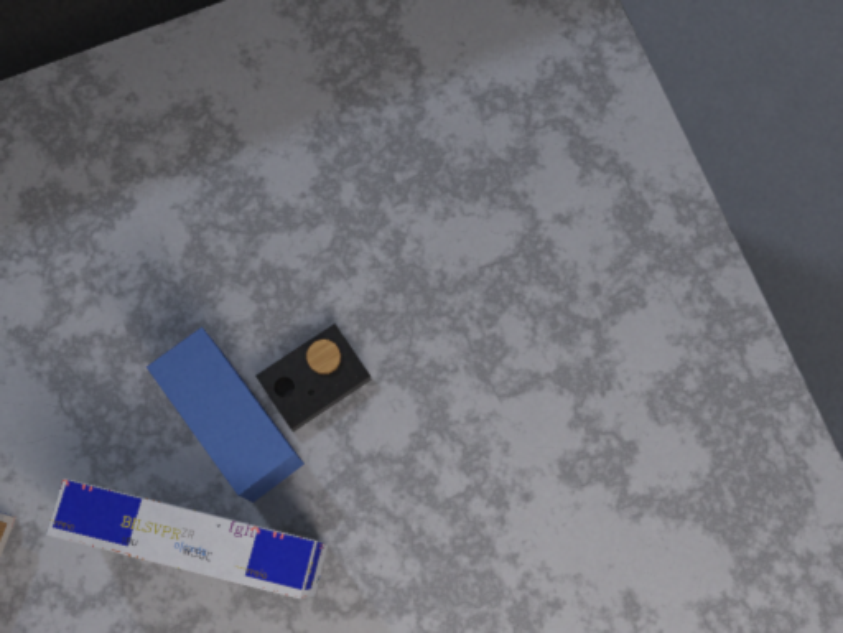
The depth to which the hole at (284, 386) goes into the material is 1.4 cm.
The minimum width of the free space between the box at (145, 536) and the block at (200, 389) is 1.7 cm.
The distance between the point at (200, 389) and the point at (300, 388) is 8.5 cm.
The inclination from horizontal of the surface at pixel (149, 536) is 0°.
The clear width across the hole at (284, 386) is 1.5 cm.
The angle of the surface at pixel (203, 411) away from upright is 90°.
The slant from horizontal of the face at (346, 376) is 1°.
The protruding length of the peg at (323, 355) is 0.7 cm.
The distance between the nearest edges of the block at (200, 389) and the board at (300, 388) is 0.7 cm.
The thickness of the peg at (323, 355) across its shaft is 2.4 cm.
